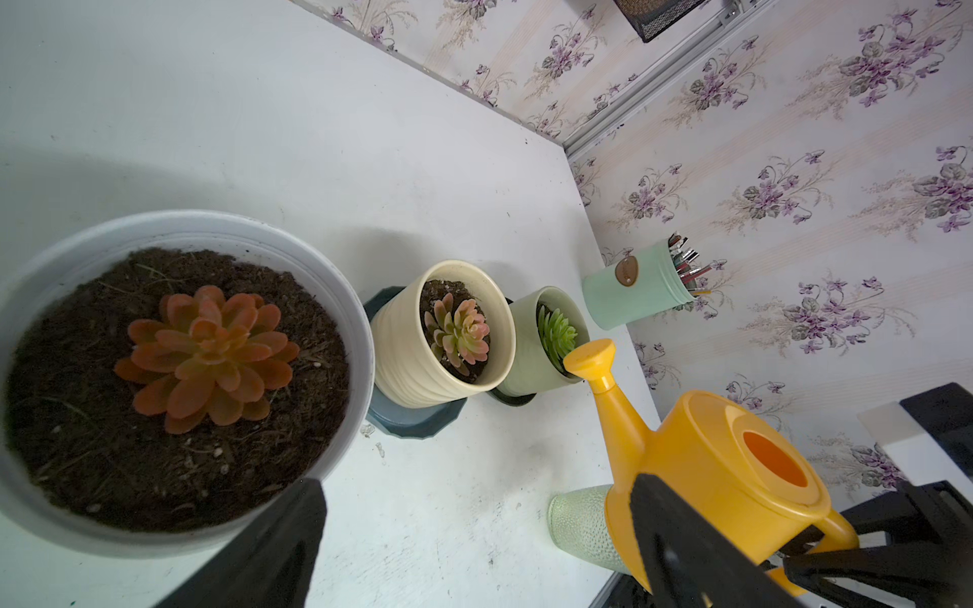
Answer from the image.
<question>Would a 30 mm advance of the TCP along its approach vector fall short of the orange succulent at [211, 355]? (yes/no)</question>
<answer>yes</answer>
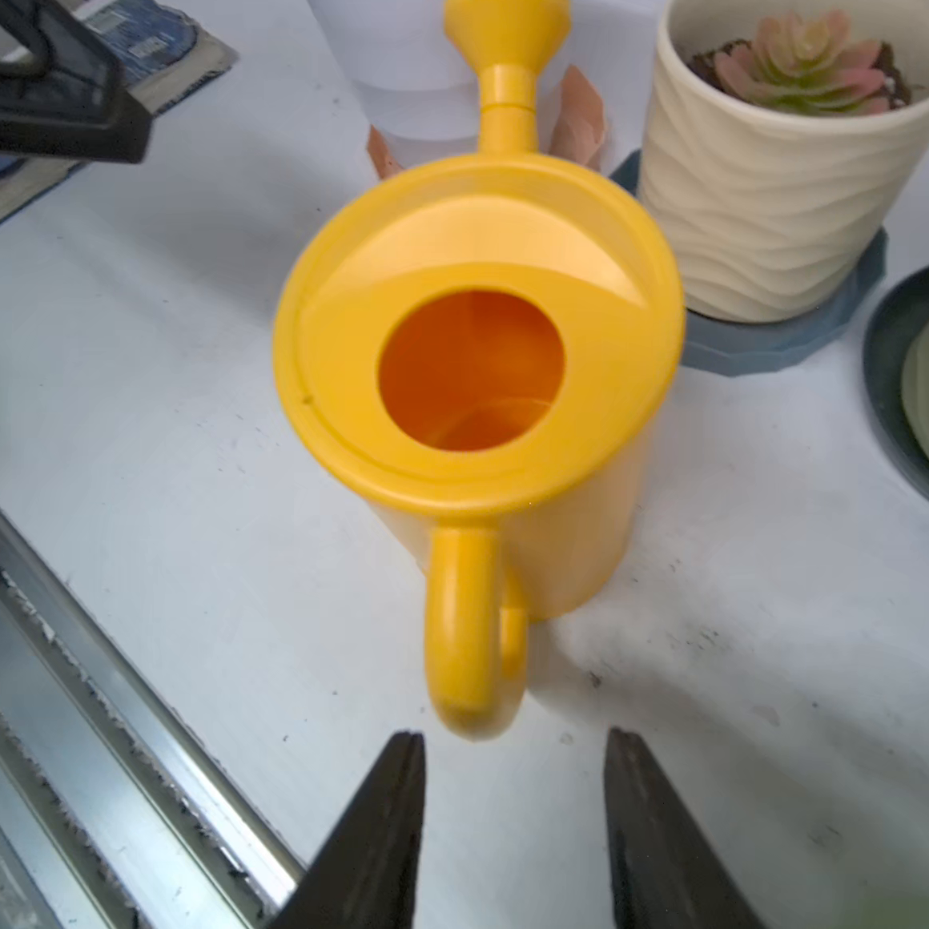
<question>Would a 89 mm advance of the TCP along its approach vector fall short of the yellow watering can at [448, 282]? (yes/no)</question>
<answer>no</answer>
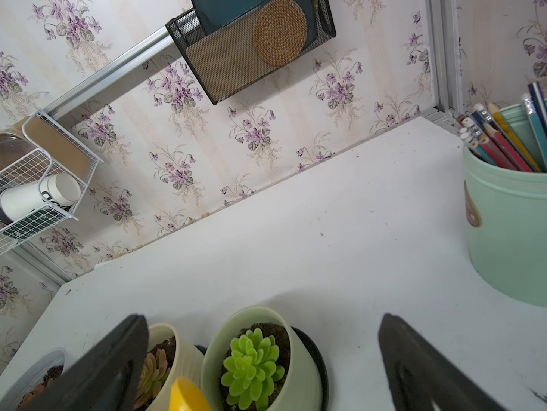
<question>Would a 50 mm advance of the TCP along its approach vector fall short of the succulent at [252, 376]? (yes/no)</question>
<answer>yes</answer>
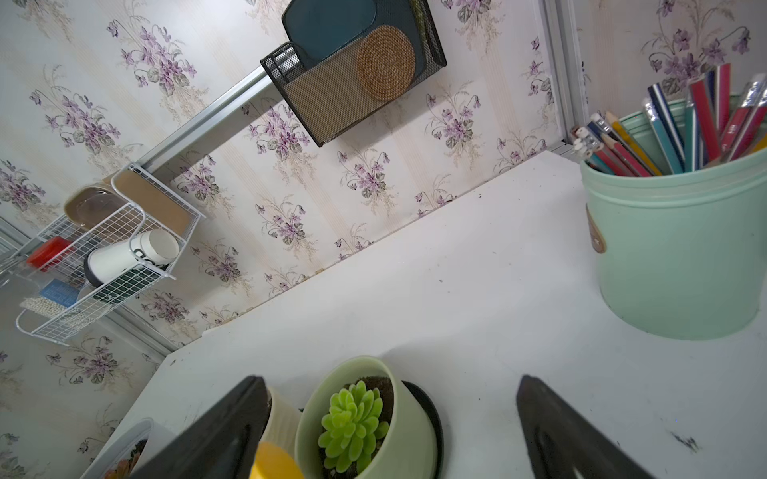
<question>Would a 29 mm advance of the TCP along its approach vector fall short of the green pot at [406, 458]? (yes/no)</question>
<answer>yes</answer>
